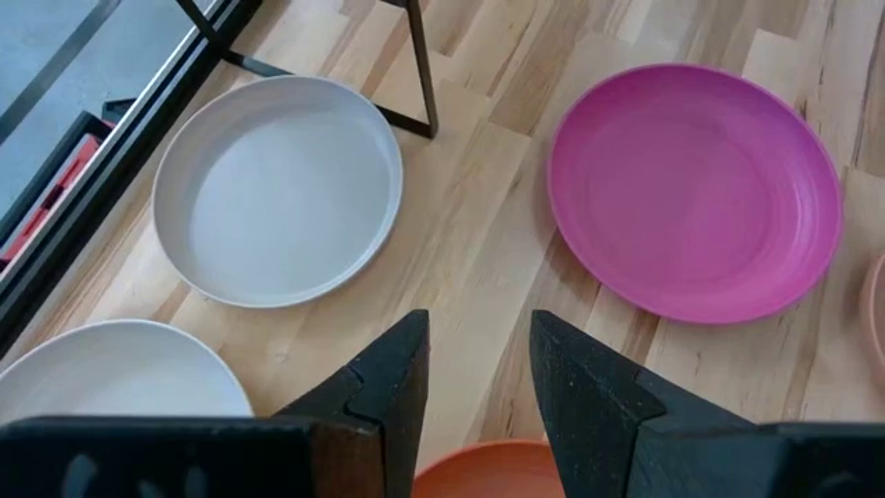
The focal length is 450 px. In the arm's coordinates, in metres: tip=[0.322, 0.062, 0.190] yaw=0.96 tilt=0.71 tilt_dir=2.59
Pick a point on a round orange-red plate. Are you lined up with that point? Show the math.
Round orange-red plate: pixel (505, 468)
Going straight down, the gripper lands at: (478, 388)
Gap right in the image ≈ 0.014 m
Gap up in the image ≈ -0.048 m
Image right, in the arm's axes = (cos(yaw), sin(yaw)) = (cos(0.96), sin(0.96)) = (0.574, 0.819)
Image up, in the arm's axes = (-sin(yaw), cos(yaw)) = (-0.819, 0.574)
Move = gap right × image right + gap up × image up = 0.014 × (0.574, 0.819) + (-0.048) × (-0.819, 0.574) = (0.047, -0.016) m
Target = tip + move = (0.322, 0.062) + (0.047, -0.016) = (0.369, 0.046) m
Length of the move = √(0.047² + (-0.016)²) = 0.050 m
Lined up (within 0.02 m)? 0.050 ≥ 0.02, so no
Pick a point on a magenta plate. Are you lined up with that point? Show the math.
Magenta plate: pixel (693, 181)
Going straight down, the gripper lands at: (478, 388)
Gap right in the image ≈ 0.163 m
Gap up in the image ≈ 0.145 m
Image right, in the arm's axes = (cos(yaw), sin(yaw)) = (cos(0.96), sin(0.96)) = (0.574, 0.819)
Image up, in the arm's axes = (-sin(yaw), cos(yaw)) = (-0.819, 0.574)
Move = gap right × image right + gap up × image up = 0.163 × (0.574, 0.819) + 0.145 × (-0.819, 0.574) = (-0.025, 0.217) m
Target = tip + move = (0.322, 0.062) + (-0.025, 0.217) = (0.297, 0.279) m
Length of the move = √((-0.025)² + 0.217²) = 0.218 m
Lined up (within 0.02 m)? 0.218 ≥ 0.02, so no
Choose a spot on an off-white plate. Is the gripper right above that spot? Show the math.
Off-white plate: pixel (278, 186)
Going straight down, the gripper lands at: (478, 388)
Gap right in the image ≈ -0.152 m
Gap up in the image ≈ 0.151 m
Image right, in the arm's axes = (cos(yaw), sin(yaw)) = (cos(0.96), sin(0.96)) = (0.574, 0.819)
Image up, in the arm's axes = (-sin(yaw), cos(yaw)) = (-0.819, 0.574)
Move = gap right × image right + gap up × image up = -0.152 × (0.574, 0.819) + 0.151 × (-0.819, 0.574) = (-0.211, -0.038) m
Target = tip + move = (0.322, 0.062) + (-0.211, -0.038) = (0.111, 0.024) m
Length of the move = √((-0.211)² + (-0.038)²) = 0.214 m
Lined up (within 0.02 m)? 0.214 ≥ 0.02, so no
